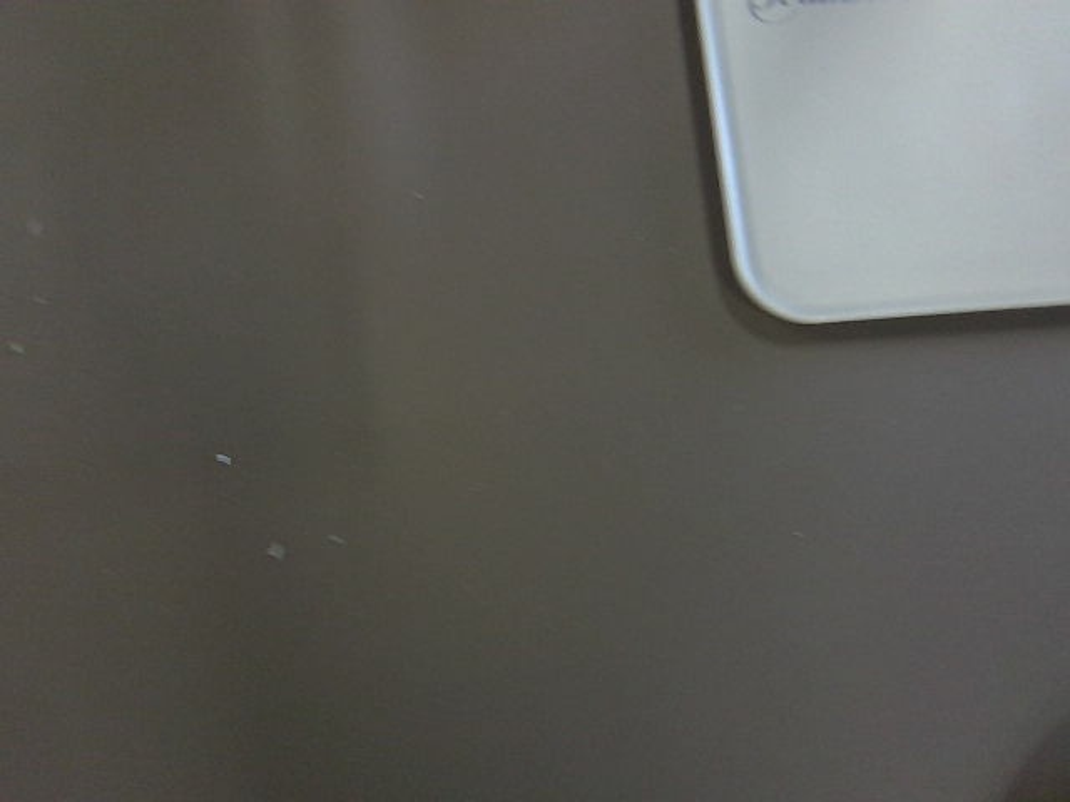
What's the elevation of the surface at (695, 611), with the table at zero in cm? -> 0.0 centimeters
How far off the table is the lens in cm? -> 37.3 centimeters
